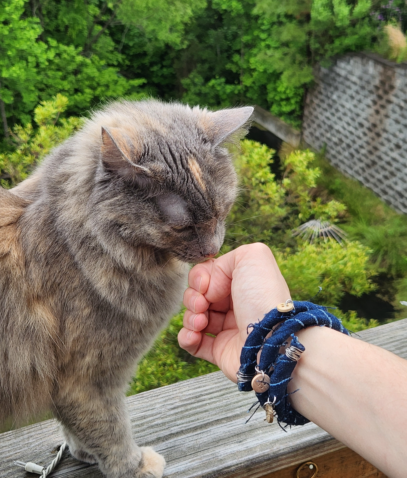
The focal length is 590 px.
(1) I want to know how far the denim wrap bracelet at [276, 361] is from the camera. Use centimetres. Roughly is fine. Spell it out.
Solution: thirty-six centimetres
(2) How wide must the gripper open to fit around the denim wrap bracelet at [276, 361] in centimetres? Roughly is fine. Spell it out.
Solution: three centimetres
